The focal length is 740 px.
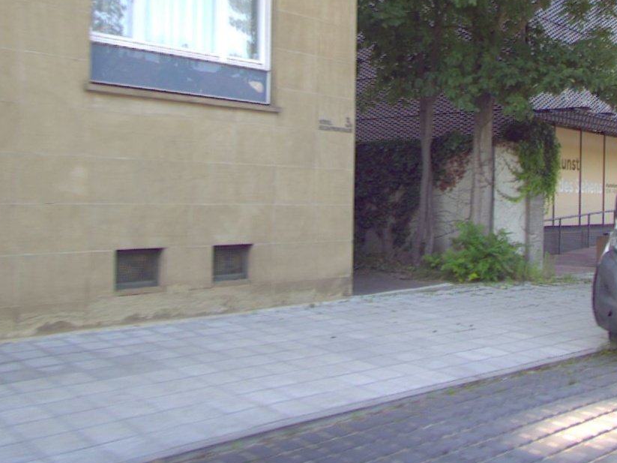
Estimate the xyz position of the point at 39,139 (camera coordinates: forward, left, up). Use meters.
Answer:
(6.93, 2.51, 0.82)

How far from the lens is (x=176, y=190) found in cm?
800

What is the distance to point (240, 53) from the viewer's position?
8976mm

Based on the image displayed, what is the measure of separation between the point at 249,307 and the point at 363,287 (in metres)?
2.61

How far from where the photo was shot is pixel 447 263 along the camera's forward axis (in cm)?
1177

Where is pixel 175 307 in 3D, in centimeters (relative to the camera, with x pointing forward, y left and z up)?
(806, 143, -78)

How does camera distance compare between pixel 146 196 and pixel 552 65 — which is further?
pixel 552 65

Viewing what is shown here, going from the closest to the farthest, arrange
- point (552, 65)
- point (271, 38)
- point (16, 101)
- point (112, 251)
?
point (16, 101) → point (112, 251) → point (271, 38) → point (552, 65)

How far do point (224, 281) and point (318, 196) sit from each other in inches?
67.7

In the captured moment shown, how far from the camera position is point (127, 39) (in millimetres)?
7779

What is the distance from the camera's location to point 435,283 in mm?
11329

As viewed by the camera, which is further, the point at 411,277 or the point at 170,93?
the point at 411,277

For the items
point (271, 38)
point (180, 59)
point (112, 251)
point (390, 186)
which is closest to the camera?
point (112, 251)

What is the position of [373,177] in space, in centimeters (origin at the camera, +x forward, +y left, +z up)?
(1410, -124, 99)

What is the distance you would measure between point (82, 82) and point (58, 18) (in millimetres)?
602

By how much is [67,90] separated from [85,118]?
1.00 feet

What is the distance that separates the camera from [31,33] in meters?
6.80

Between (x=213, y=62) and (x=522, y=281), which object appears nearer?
(x=213, y=62)

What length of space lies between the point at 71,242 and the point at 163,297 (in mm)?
1198

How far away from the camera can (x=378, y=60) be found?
42.3 feet

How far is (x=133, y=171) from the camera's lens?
7.64 m

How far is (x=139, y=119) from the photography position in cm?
762

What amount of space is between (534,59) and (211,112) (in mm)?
5073
